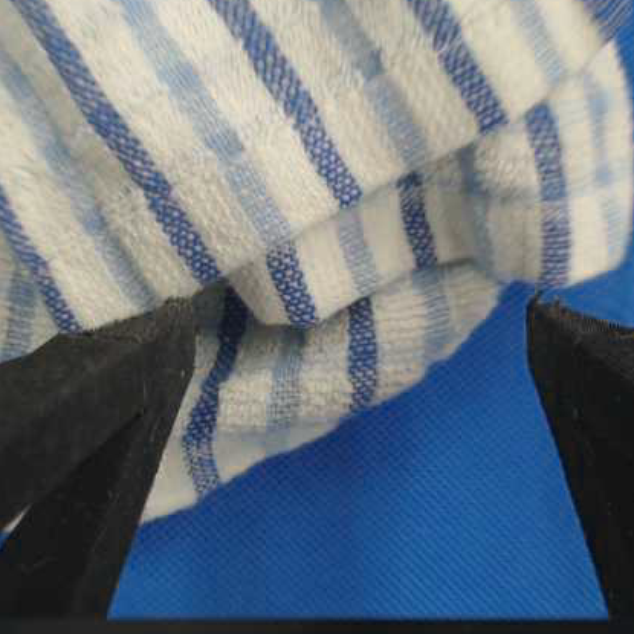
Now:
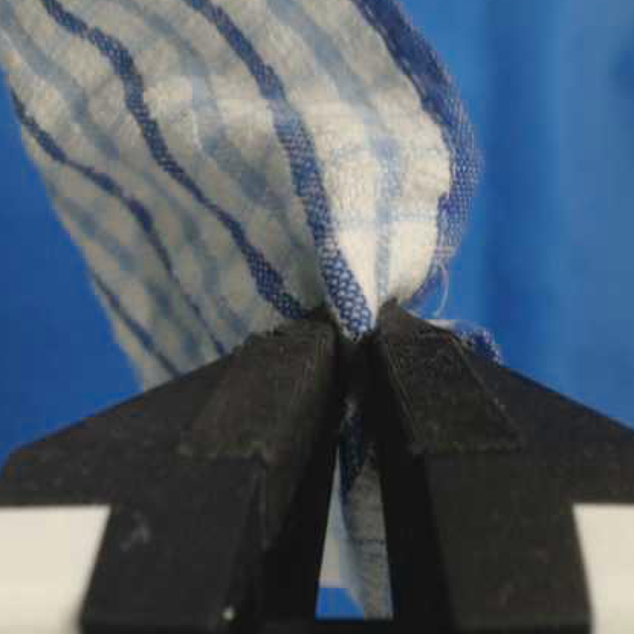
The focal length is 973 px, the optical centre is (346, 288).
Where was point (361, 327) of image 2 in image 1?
moved
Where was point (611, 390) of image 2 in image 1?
out of view
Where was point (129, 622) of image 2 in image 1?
on the gripper
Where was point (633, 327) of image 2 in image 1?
out of view
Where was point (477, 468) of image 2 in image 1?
on the gripper
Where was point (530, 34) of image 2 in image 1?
out of view
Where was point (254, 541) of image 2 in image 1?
on the gripper
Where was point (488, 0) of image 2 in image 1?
out of view
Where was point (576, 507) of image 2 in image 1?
on the gripper
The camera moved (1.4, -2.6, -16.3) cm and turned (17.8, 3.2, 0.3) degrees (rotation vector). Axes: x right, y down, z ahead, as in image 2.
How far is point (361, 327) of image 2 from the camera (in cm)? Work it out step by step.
In image 1: it moved, so can't triangulate
Depth: about 13.3 cm
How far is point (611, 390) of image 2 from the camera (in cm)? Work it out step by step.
In image 1: out of view, so can't triangulate
Depth: about 36.9 cm
